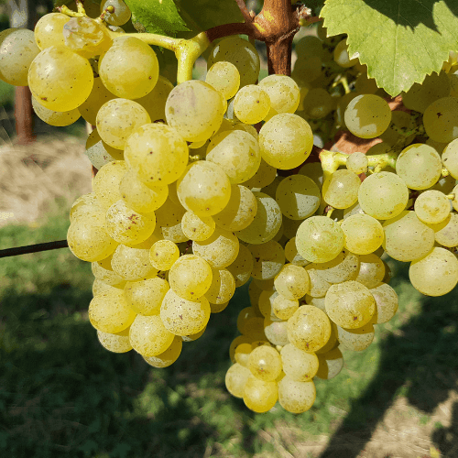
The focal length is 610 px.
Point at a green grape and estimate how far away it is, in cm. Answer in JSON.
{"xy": [60, 79], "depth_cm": 13.9}
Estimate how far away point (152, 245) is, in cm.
15.8
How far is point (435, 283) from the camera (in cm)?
16.3
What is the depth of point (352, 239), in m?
0.16
